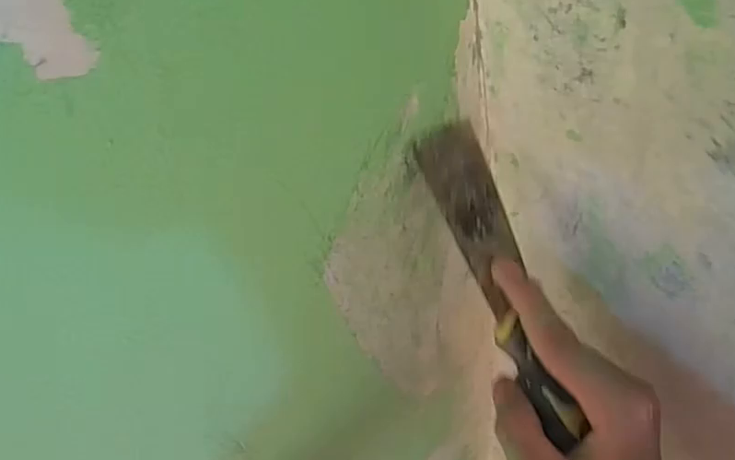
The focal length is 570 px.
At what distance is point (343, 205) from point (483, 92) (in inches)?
3.23

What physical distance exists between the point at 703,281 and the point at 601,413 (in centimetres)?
7.0

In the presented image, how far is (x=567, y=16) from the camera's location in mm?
180

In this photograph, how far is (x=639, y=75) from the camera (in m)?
0.17

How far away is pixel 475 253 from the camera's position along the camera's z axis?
239 mm

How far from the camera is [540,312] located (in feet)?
0.76

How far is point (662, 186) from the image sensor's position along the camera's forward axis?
0.19 metres

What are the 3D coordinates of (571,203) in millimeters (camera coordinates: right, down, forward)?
(93, -14, 248)

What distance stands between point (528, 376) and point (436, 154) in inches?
4.16

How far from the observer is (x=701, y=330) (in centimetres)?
22.1

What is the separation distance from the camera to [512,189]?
27.7 cm

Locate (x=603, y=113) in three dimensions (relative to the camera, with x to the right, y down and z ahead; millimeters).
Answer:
(88, -46, 197)

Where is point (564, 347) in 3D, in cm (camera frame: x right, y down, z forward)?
(8.3, 4.7, 22.3)

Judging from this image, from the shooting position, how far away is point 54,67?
11.9cm

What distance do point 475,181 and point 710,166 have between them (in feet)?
0.34

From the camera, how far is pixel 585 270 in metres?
0.27
